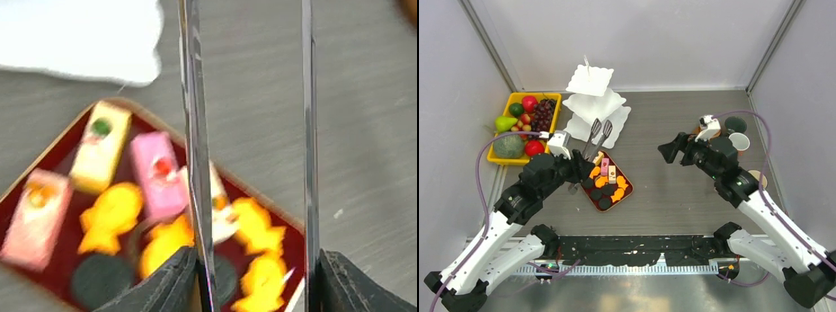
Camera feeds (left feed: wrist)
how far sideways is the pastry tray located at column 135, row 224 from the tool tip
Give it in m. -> Left: 0.108 m
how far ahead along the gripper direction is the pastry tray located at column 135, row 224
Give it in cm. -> 14.0 cm
